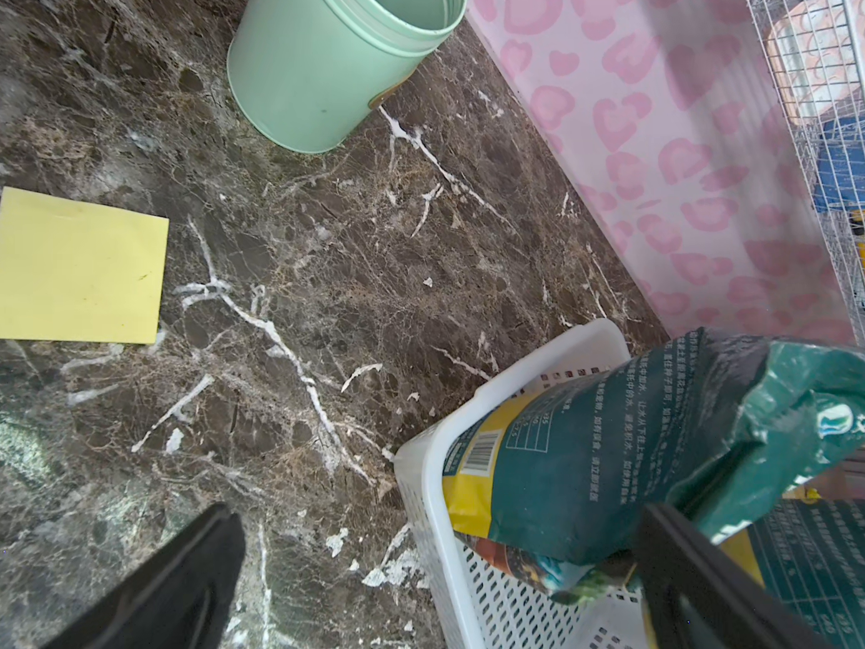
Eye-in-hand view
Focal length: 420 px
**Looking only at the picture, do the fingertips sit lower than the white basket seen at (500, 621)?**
No.

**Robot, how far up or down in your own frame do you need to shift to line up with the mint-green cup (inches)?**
3.7 inches up.

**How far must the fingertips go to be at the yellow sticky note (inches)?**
10.3 inches.

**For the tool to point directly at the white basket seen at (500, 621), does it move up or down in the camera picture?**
Down.

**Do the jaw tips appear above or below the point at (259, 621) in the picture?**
Above.

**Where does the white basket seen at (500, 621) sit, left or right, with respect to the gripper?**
Right.

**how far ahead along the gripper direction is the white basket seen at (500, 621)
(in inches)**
6.0 inches.

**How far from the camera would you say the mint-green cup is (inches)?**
9.7 inches.

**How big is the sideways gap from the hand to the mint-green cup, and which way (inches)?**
2.6 inches to the left.

